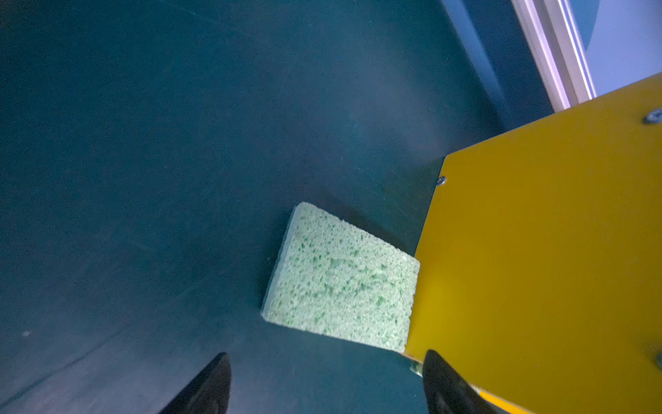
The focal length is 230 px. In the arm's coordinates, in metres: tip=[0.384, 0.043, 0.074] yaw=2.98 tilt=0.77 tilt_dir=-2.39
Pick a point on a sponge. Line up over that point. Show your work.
Sponge: at (341, 291)
Spot straight below the gripper: (284, 327)
Gap right in the picture ≈ 0.040 m
Gap up in the picture ≈ 0.016 m
Picture right, in the arm's axes = (cos(yaw), sin(yaw)) = (cos(2.98), sin(2.98)) = (-0.987, 0.161)
Picture up, in the arm's axes = (-sin(yaw), cos(yaw)) = (-0.161, -0.987)
Move = gap right · picture right + gap up · picture up = 0.040 · (-0.987, 0.161) + 0.016 · (-0.161, -0.987) = (-0.042, -0.009) m
New position = tip + move = (0.384, 0.043) + (-0.042, -0.009) = (0.342, 0.034) m
Length of the move = √((-0.042)² + (-0.009)²) = 0.043 m
Lined up to begin with (within 0.02 m)? 0.043 ≥ 0.02, so no
